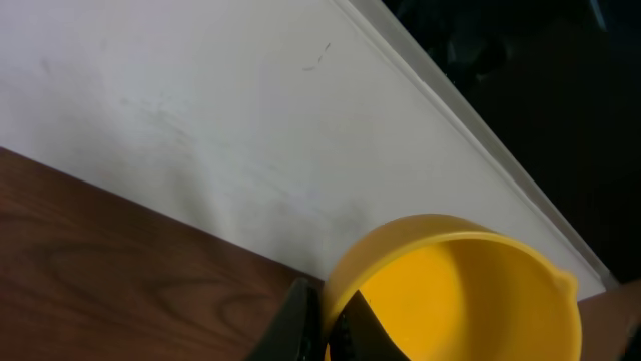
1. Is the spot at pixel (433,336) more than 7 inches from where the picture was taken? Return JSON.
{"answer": false}
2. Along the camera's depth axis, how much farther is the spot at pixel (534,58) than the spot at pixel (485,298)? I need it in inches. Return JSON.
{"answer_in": 12.6}
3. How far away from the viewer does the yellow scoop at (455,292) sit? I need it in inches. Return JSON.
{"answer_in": 4.1}
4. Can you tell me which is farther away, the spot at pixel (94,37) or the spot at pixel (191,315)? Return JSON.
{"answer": "spot at pixel (191,315)"}
